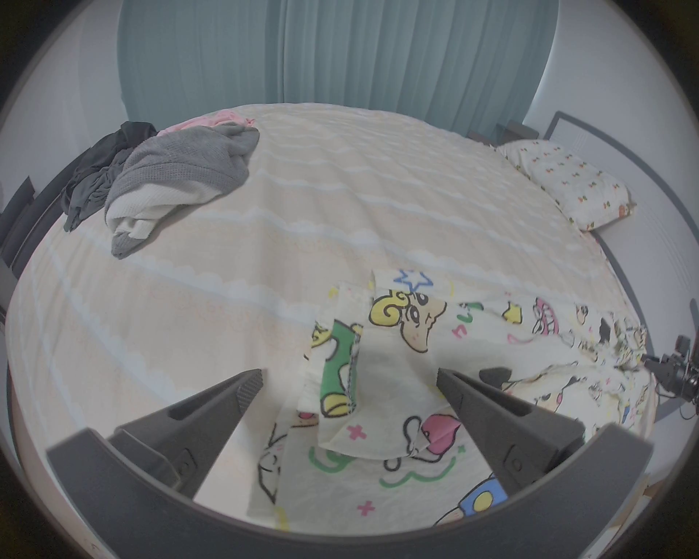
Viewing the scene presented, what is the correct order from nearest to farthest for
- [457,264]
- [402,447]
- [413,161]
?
[402,447], [457,264], [413,161]

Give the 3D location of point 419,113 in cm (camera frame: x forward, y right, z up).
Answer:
(96.2, 48.1, 112.2)

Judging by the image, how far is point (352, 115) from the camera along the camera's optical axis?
1.995 ft

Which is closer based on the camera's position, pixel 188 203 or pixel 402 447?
pixel 402 447

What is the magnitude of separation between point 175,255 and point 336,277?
0.488ft

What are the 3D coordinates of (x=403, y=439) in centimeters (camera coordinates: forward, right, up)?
(6.4, 2.4, -6.8)

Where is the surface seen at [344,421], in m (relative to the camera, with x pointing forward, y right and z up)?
(0.069, -0.002, -0.061)

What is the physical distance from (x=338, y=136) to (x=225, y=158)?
0.836 feet

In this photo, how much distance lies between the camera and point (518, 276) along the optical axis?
0.167 meters

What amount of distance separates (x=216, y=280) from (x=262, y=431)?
105 millimetres

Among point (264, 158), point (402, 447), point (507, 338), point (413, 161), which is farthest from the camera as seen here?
point (413, 161)

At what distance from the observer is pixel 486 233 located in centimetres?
20.3

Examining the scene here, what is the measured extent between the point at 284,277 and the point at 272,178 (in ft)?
0.506

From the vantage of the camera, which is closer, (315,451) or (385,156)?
(315,451)

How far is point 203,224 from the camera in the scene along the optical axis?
0.523 ft

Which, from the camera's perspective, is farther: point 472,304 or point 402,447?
point 472,304

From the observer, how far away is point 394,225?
181 mm

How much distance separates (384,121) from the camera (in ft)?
2.033

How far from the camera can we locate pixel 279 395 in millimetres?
87

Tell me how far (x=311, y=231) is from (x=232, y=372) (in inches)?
4.81

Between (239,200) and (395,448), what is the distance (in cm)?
24.3

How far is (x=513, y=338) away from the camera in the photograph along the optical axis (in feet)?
0.300

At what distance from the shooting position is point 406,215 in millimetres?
194
